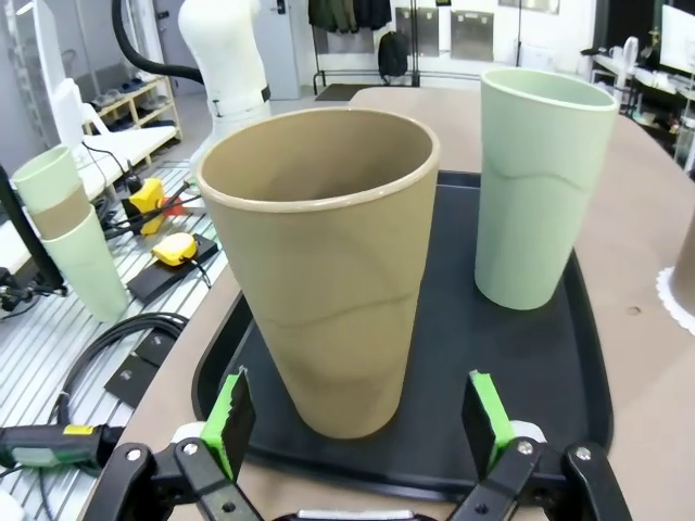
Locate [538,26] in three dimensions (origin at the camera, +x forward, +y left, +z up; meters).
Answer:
(2.979, -1.865, 2.403)

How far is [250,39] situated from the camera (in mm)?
548

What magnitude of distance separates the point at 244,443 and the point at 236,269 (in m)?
0.061

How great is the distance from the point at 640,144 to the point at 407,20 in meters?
3.534

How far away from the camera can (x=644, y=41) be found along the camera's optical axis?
9.163 feet

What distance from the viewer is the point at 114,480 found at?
74mm

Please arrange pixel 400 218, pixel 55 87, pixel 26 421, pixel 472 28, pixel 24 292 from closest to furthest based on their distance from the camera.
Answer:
1. pixel 400 218
2. pixel 26 421
3. pixel 24 292
4. pixel 55 87
5. pixel 472 28

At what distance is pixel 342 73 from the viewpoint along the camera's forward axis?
3.736 metres

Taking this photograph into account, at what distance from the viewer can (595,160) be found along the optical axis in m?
0.182

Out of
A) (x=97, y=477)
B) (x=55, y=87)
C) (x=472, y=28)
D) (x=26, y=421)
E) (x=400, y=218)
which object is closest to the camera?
(x=400, y=218)

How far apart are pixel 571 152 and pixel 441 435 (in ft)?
0.564

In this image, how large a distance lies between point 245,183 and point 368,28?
3.971m

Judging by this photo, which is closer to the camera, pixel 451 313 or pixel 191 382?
pixel 191 382

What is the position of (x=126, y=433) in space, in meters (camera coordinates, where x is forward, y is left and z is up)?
(0.215, 0.148, -0.109)

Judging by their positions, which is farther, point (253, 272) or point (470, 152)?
point (470, 152)

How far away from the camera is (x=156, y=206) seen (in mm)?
638

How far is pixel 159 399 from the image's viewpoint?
235 millimetres

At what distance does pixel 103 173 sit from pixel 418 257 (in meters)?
0.854

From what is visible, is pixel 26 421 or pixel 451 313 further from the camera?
pixel 26 421

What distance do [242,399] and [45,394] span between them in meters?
0.485

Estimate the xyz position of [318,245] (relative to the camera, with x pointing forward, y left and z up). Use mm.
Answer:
(106, 8, 7)

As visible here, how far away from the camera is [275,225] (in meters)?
0.102

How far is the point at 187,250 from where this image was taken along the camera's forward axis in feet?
1.810
